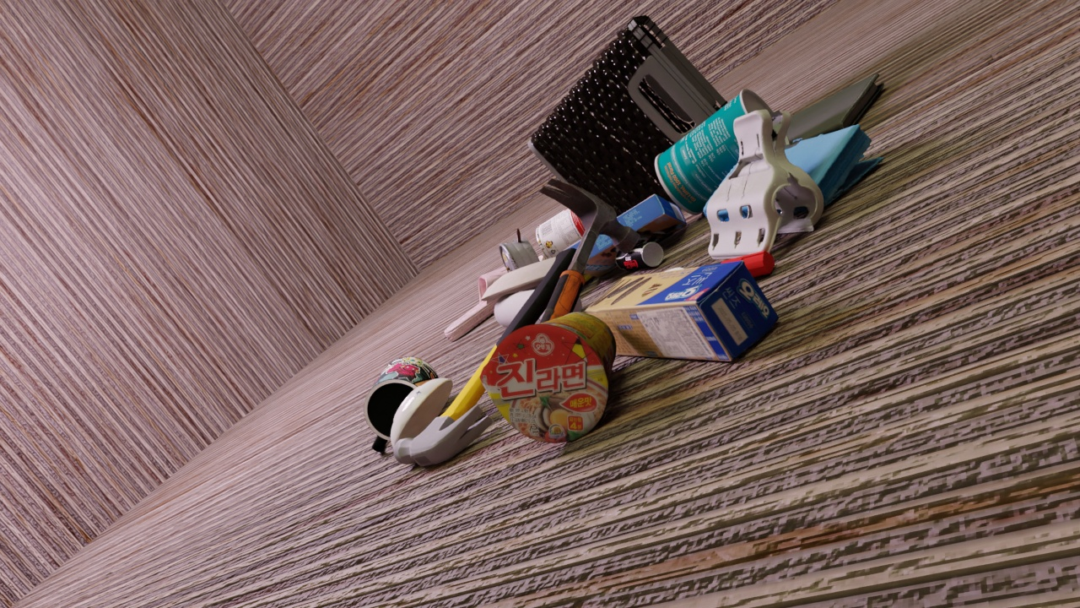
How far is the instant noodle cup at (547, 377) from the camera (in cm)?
66.8
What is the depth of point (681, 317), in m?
0.630
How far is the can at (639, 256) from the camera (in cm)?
99.0
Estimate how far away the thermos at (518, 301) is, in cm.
105.1
